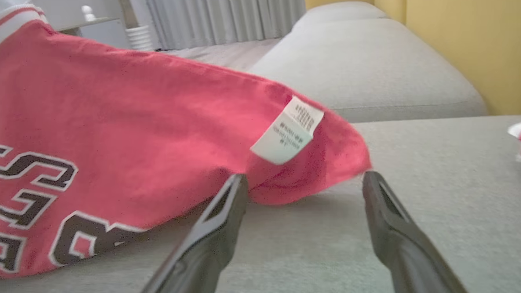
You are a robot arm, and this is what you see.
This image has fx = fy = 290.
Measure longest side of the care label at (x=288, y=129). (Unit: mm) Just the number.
47
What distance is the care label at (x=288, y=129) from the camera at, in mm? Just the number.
183
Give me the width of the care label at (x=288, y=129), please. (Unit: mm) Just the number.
26
